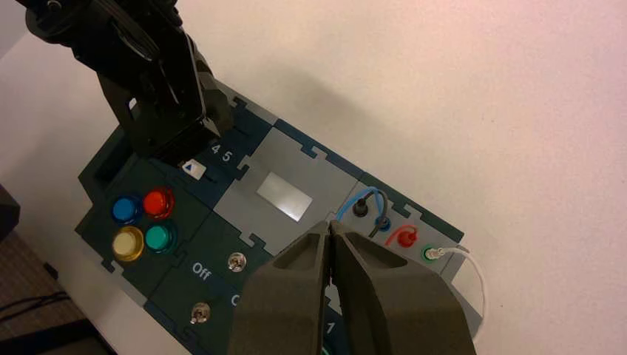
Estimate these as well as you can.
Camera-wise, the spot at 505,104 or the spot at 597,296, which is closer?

the spot at 597,296

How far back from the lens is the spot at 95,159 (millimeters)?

about 321 millimetres

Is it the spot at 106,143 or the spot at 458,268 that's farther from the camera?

the spot at 106,143

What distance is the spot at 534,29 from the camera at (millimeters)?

about 384 millimetres

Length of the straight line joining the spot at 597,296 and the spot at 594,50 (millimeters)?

about 278 millimetres

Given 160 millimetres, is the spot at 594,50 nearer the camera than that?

no

